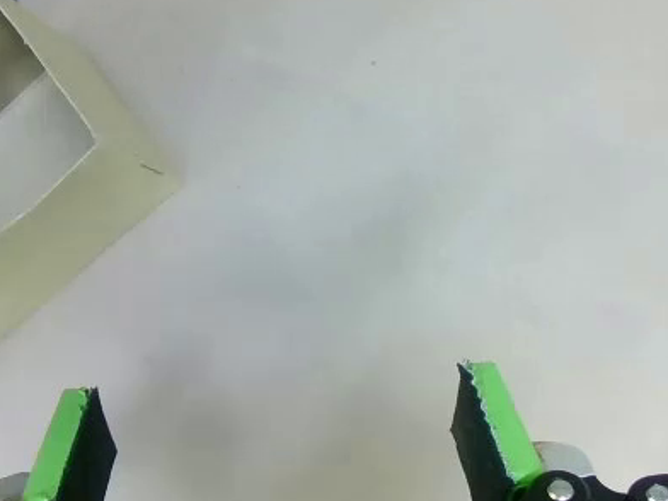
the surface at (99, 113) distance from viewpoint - 19.8 centimeters.
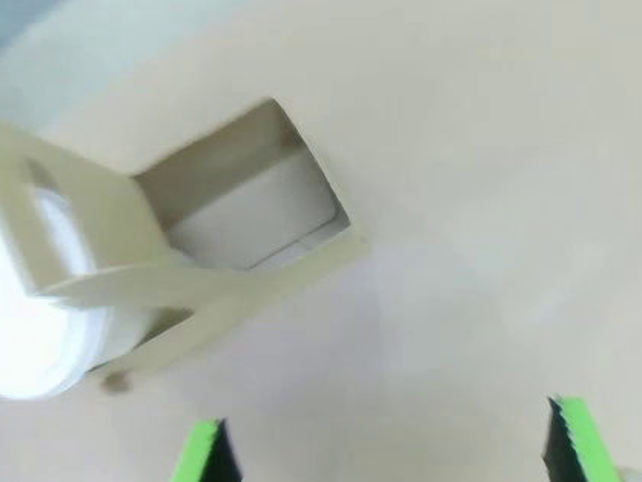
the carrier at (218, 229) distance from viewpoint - 38.7 centimeters.
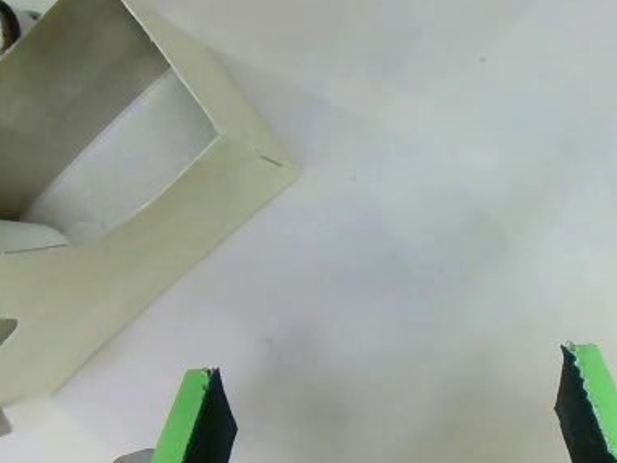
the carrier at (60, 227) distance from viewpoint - 28.8 centimeters.
